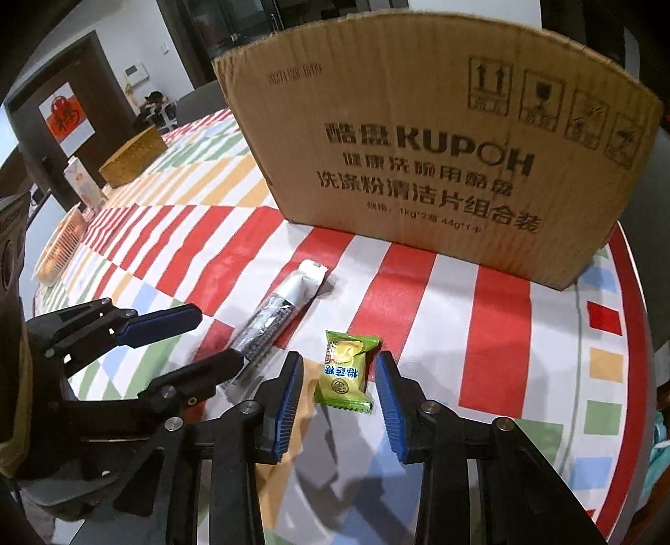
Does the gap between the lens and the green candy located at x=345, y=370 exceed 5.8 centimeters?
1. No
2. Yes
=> 2
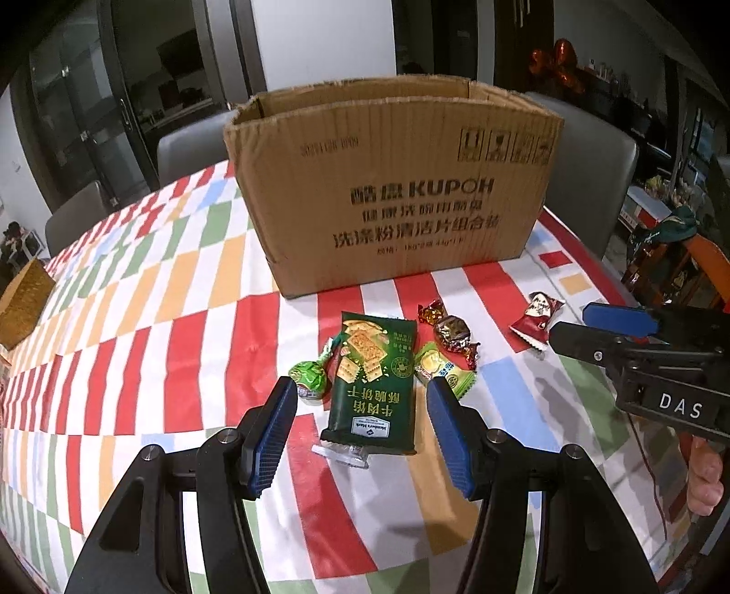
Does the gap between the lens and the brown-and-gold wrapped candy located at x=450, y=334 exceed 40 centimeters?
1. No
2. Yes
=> 1
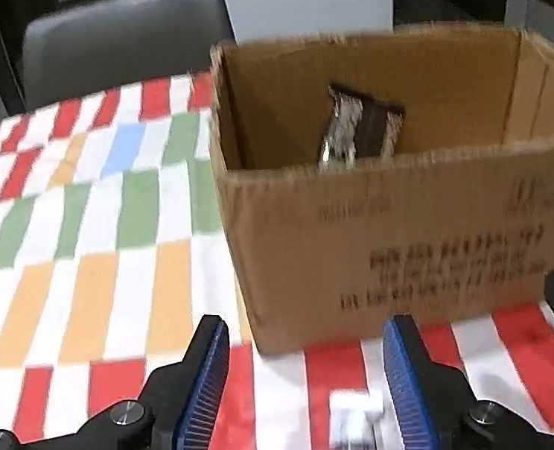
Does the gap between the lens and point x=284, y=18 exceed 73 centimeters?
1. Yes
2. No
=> 1
